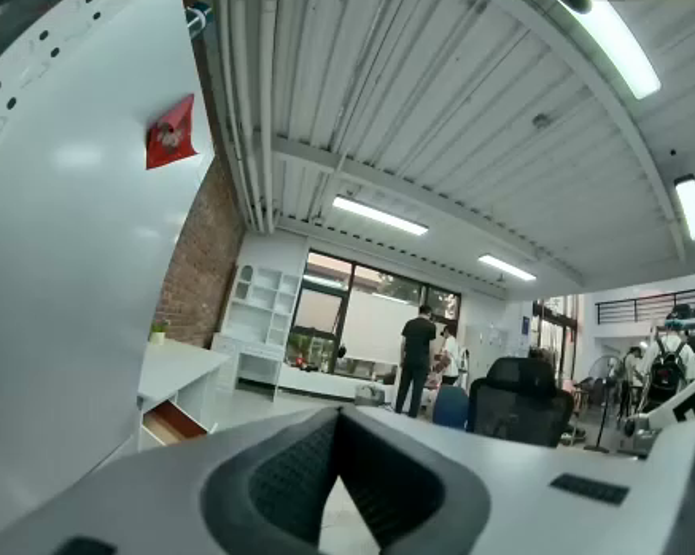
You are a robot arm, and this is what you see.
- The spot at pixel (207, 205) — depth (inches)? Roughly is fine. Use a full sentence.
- The camera is separated from the spot at pixel (207, 205) by 78 in.
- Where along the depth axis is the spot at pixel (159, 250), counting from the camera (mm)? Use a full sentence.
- The spot at pixel (159, 250) is at a depth of 476 mm.
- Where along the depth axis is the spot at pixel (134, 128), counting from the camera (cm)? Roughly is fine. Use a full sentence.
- From the viewpoint of this photo, the spot at pixel (134, 128) is 27 cm away.
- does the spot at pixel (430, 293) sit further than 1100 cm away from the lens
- no
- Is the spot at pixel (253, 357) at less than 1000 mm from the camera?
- no
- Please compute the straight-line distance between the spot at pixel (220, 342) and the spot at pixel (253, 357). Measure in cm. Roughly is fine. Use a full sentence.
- In the real scene, the spot at pixel (220, 342) and the spot at pixel (253, 357) are separated by 76 cm, point to point.
